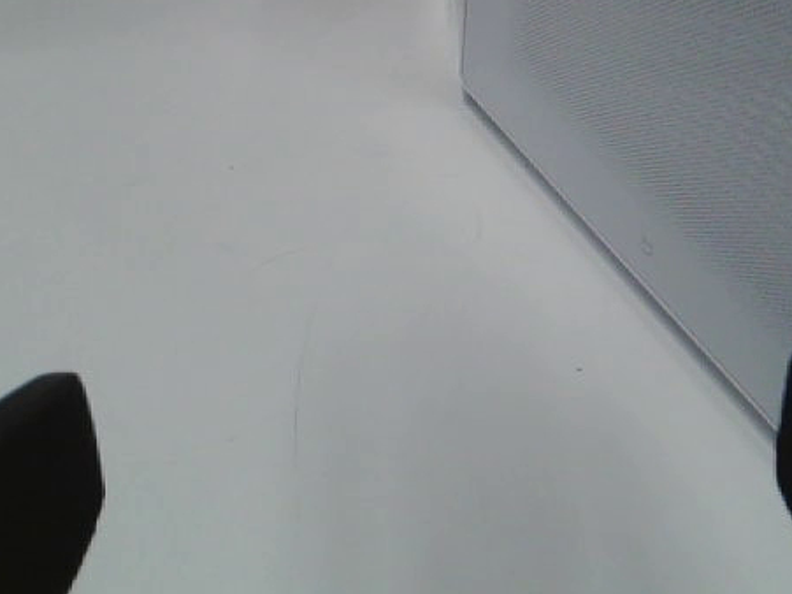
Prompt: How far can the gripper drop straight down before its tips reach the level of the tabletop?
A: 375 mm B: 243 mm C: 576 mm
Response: B: 243 mm

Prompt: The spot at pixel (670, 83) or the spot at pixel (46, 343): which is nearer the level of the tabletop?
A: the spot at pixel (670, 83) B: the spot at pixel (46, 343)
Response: B: the spot at pixel (46, 343)

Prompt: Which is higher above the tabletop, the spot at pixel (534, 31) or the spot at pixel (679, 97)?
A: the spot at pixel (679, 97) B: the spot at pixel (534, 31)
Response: A: the spot at pixel (679, 97)

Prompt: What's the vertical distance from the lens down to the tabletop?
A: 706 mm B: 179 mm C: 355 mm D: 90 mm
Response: C: 355 mm

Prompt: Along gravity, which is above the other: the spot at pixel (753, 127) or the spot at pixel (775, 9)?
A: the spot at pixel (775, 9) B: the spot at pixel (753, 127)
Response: A: the spot at pixel (775, 9)

